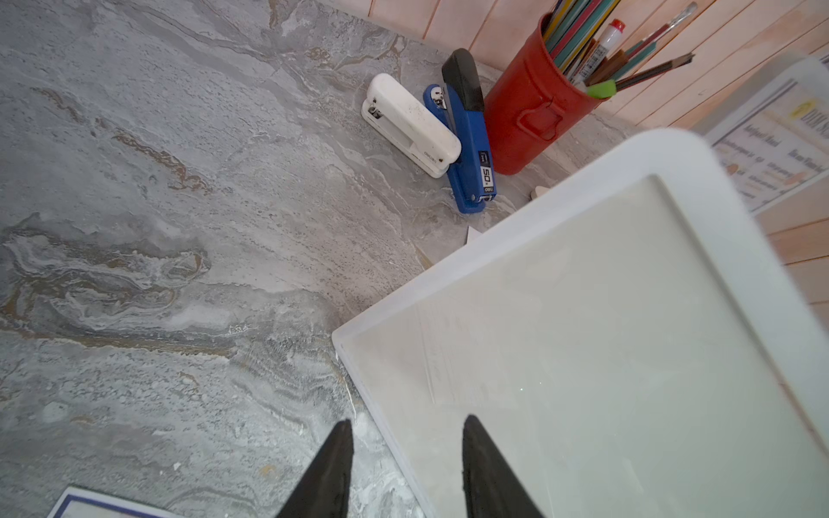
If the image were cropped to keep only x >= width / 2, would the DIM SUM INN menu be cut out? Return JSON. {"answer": "no"}
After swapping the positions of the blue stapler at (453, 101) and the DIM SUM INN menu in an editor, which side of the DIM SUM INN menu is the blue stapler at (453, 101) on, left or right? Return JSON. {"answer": "right"}
